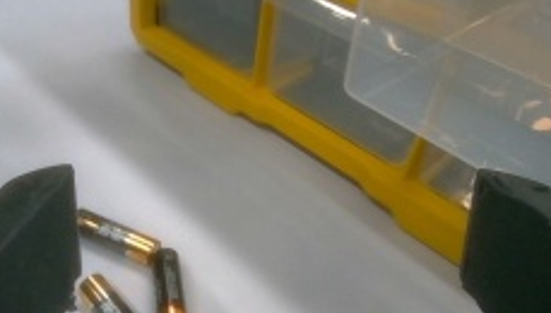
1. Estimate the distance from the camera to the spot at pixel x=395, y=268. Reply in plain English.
Along the camera's viewing axis, the spot at pixel x=395, y=268 is 0.282 m out.
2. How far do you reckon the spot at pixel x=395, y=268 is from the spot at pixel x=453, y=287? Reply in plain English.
distance from the spot at pixel x=395, y=268 to the spot at pixel x=453, y=287 is roughly 0.030 m
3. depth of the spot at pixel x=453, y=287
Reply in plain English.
In camera coordinates, the spot at pixel x=453, y=287 has a depth of 0.278 m.
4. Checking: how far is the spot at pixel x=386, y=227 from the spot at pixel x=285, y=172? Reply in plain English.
The spot at pixel x=386, y=227 and the spot at pixel x=285, y=172 are 0.070 m apart.
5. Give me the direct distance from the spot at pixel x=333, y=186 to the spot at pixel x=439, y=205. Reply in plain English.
The distance separating the spot at pixel x=333, y=186 and the spot at pixel x=439, y=205 is roughly 0.065 m.
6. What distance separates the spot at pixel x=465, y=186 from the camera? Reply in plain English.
The distance between the lens and the spot at pixel x=465, y=186 is 0.282 m.
